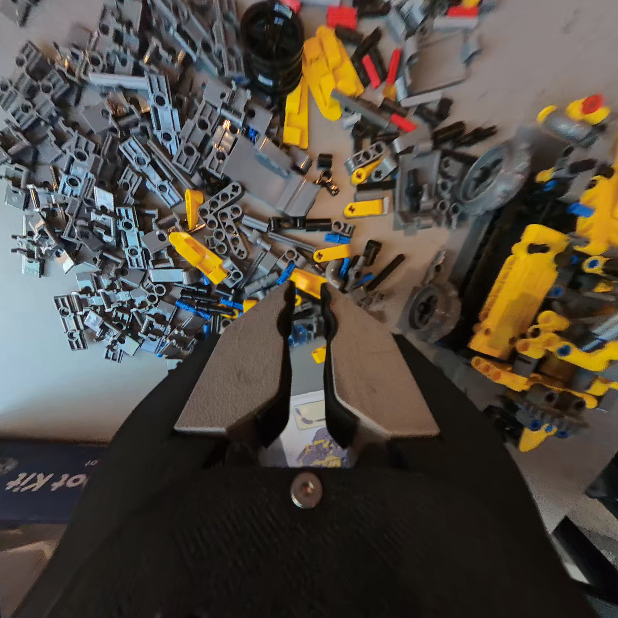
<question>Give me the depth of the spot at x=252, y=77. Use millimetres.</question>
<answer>137 millimetres.</answer>
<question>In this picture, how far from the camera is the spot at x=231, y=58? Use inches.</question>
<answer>5.4 inches.</answer>
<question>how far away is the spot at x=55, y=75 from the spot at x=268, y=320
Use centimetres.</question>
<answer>18.2 centimetres.</answer>
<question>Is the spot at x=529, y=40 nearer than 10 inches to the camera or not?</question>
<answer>Yep.</answer>
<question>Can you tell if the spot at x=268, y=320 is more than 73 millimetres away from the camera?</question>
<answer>Yep.</answer>
